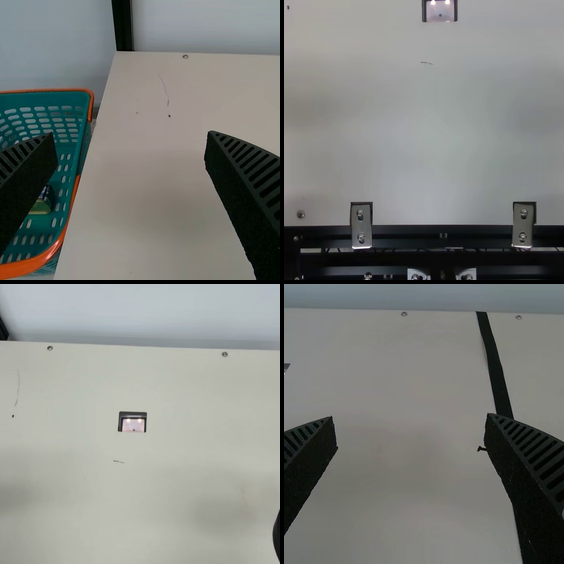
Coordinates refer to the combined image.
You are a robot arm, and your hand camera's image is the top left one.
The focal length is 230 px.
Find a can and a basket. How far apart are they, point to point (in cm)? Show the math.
Can: pixel (44, 199), depth ≈ 49.1 cm
Basket: pixel (78, 98), depth ≈ 53.3 cm
Gap across the image ≈ 23.4 cm
Depth gap = 53.3 - 49.1 = 4.2 cm
Straight-line distance = sqrt(gap across the image^2 + depth gap^2) = sqrt(23.4^2 + 4.2^2) = 23.8 cm
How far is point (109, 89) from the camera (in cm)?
45.8
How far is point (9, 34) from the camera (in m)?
0.579
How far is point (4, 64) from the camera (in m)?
0.643
